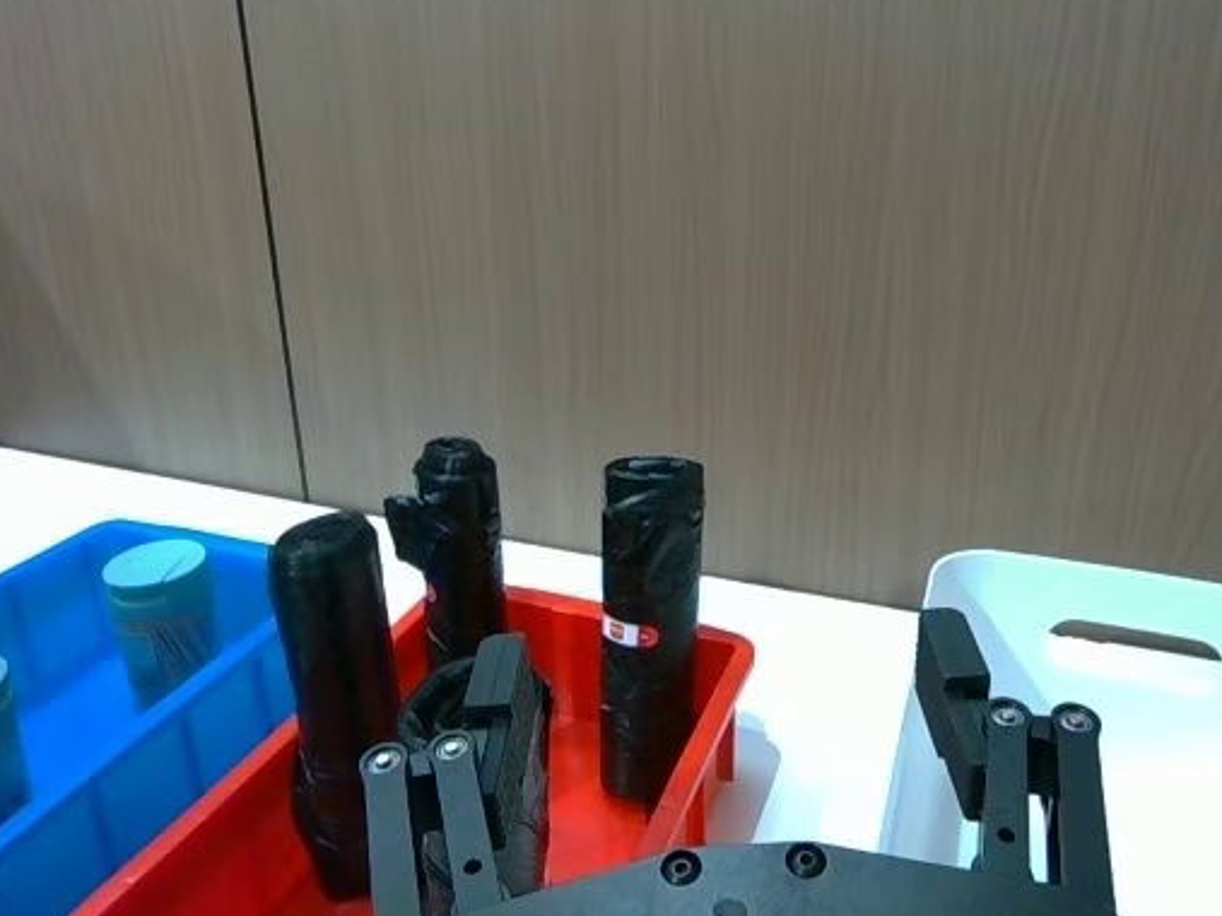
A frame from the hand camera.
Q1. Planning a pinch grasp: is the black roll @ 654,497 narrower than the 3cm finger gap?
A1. nope

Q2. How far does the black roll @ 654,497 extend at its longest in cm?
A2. 16.5cm

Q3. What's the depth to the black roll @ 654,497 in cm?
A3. 41.8cm

